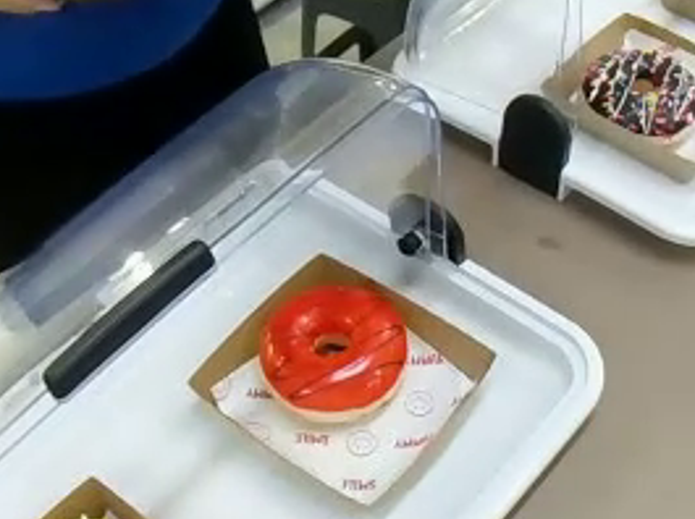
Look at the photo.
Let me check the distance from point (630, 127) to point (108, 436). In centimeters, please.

Approx. 43.3 cm

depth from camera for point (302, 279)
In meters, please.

Approx. 0.618 m

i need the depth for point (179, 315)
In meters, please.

Approx. 0.632 m

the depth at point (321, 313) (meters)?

Approx. 0.582 m

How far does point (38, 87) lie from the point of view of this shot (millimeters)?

Approx. 795 mm

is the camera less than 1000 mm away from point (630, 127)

Yes

